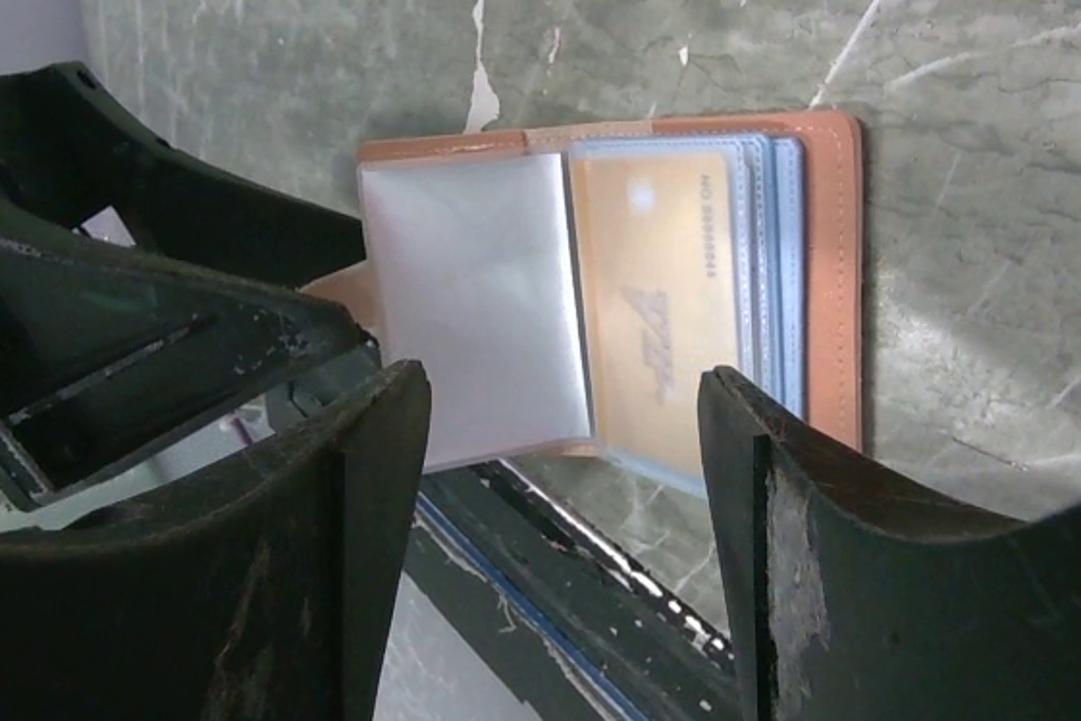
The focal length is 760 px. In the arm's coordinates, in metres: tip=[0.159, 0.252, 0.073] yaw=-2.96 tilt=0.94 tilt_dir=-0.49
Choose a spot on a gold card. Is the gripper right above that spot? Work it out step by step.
Gold card: at (652, 218)
Going straight down, the gripper lands at: (735, 306)
Offset right in the image: about -0.026 m
Offset up in the image: about 0.017 m
Image right, in the arm's axes = (cos(yaw), sin(yaw)) = (cos(-2.96), sin(-2.96)) = (-0.984, -0.181)
Image up, in the arm's axes = (-sin(yaw), cos(yaw)) = (0.181, -0.984)
Move = offset right * image right + offset up * image up = -0.026 * (-0.984, -0.181) + 0.017 * (0.181, -0.984) = (0.029, -0.012) m
Goal = tip + move = (0.159, 0.252) + (0.029, -0.012) = (0.188, 0.240) m
Distance to move = sqrt(0.029^2 + (-0.012)^2) = 0.031 m
Lined up (within 0.02 m)? 0.031 >= 0.02, so no
